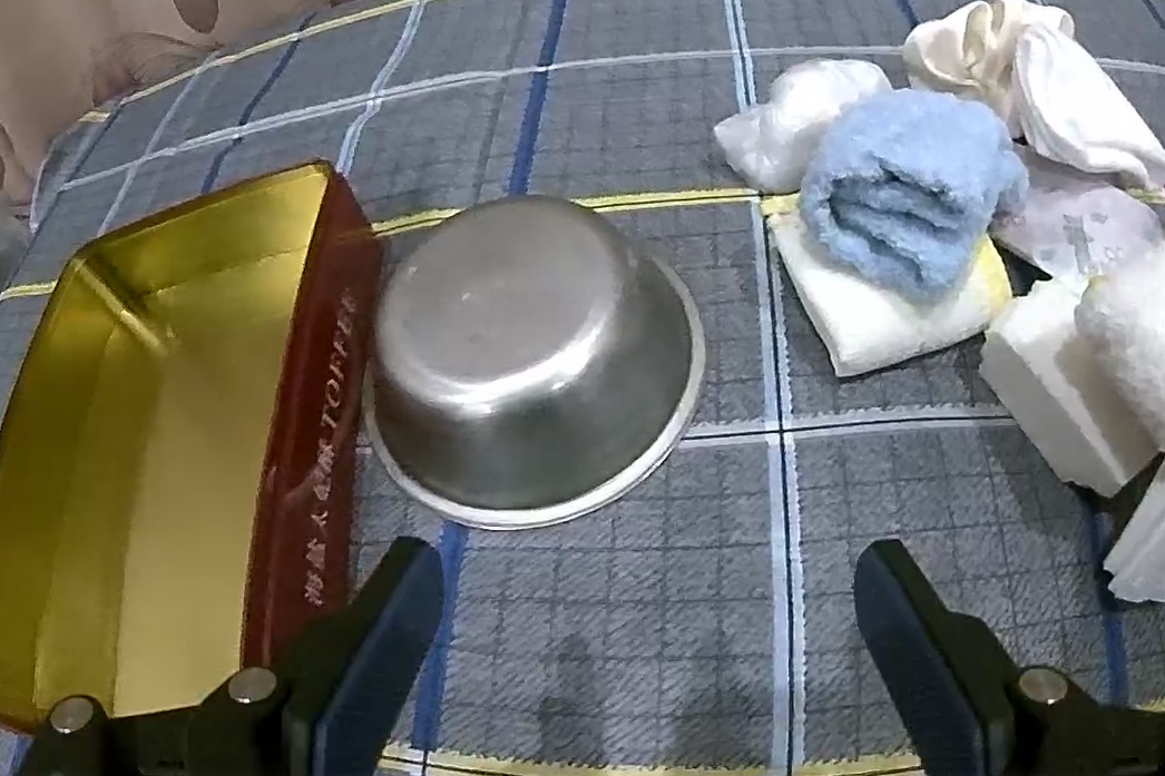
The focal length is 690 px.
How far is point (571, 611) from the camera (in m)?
0.190
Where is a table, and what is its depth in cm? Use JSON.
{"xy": [770, 703], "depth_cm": 16.9}
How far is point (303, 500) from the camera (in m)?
0.187
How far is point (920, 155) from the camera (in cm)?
18.7
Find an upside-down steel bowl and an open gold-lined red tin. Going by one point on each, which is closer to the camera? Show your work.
Upside-down steel bowl: pixel (537, 356), depth ≈ 19.5 cm
Open gold-lined red tin: pixel (145, 434), depth ≈ 24.4 cm
Compare the depths: 19.5 < 24.4
Answer: upside-down steel bowl
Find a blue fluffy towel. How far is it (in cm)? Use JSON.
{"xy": [908, 196], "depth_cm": 19.0}
